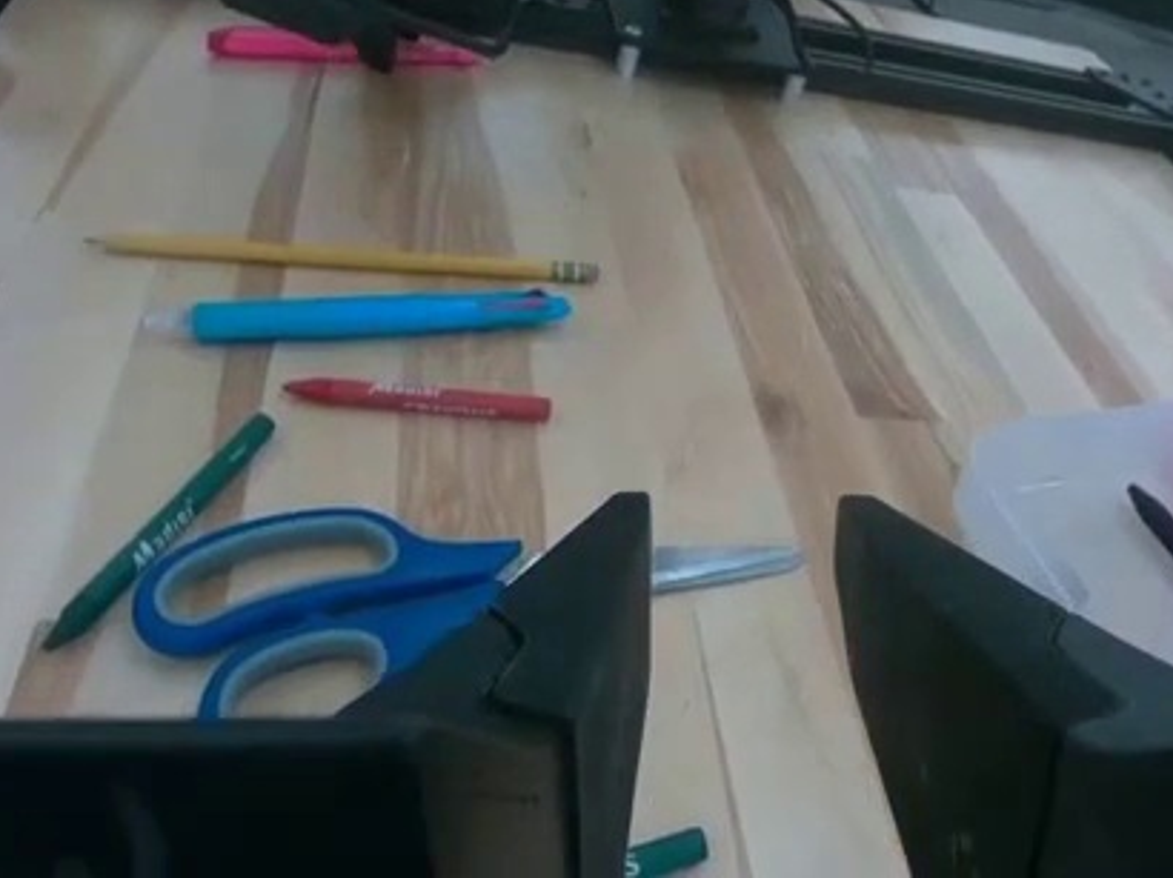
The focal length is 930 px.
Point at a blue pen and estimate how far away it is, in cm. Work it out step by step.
Pixel: (456, 310)
Endpoints: (144, 325), (567, 309)
Apparent size = √((567 - 144)² + (325 - 309)²) = 423 px
True size ≈ 14.8 cm
Depth = focal length × true size / apparent size = 930 × 14.8 / 423 = 32.5 cm
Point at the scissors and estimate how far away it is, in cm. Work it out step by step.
Pixel: (379, 616)
Endpoints: (144, 640), (520, 550)
Apparent size = √((520 - 144)² + (640 - 550)²) = 387 px
True size ≈ 9.9 cm
Depth = focal length × true size / apparent size = 930 × 9.9 / 387 = 23.8 cm
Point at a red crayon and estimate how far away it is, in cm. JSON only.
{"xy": [321, 390], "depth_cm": 30.7}
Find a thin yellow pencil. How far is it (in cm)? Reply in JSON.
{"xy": [170, 247], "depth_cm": 33.9}
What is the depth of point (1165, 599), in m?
0.34
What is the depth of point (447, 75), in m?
0.49
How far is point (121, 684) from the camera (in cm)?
22.8
